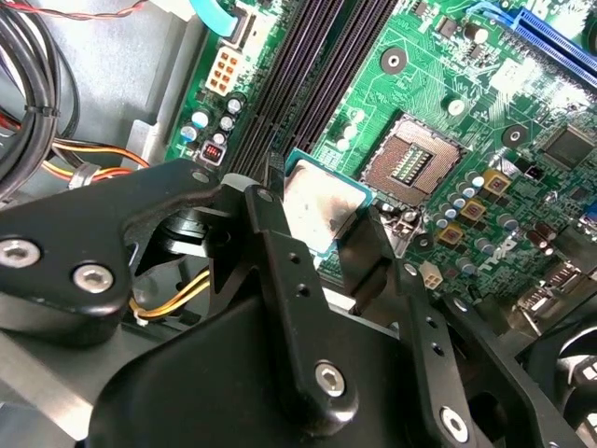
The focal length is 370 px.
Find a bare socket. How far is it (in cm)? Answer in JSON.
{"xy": [415, 159], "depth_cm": 19.2}
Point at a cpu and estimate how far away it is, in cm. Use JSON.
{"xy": [317, 204], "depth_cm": 14.6}
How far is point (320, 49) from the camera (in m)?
0.168
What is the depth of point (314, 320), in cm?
7.4
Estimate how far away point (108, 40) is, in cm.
18.1
